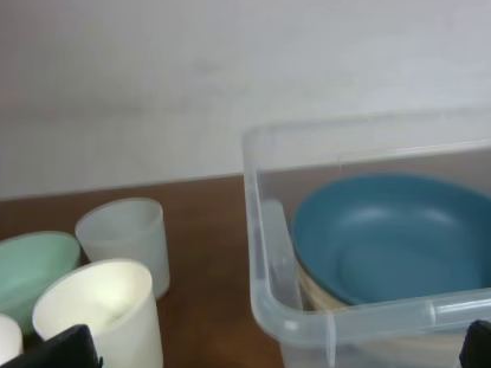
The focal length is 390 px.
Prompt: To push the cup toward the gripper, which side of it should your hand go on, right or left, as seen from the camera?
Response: left

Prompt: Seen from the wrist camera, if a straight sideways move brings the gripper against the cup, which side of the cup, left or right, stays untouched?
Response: left

